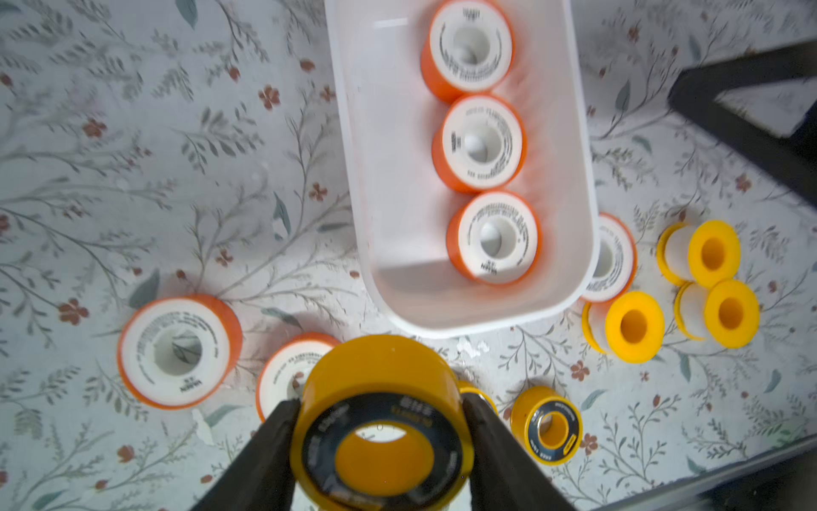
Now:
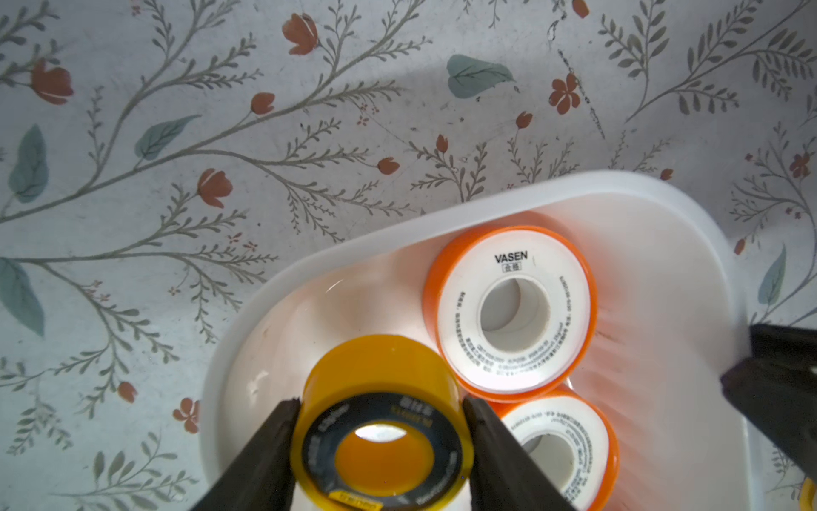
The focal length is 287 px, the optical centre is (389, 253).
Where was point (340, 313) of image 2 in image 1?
[375, 41]
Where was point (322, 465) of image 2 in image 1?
on the gripper
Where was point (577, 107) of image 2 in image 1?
out of view
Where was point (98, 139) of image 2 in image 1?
out of view
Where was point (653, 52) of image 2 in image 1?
out of view
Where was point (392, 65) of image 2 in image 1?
out of view
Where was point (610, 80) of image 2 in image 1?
out of view
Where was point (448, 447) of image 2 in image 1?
on the gripper
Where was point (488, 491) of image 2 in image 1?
on the gripper
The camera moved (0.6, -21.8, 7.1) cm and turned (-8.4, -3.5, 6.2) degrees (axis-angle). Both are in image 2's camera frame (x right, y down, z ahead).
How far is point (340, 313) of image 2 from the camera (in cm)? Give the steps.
In image 1: (375, 41)
Lens distortion: small, but non-square pixels can throw off triangulation
Depth: about 13.5 cm
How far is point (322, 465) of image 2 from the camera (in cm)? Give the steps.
In image 1: it moves with the camera, so can't triangulate
Depth: about 7.6 cm
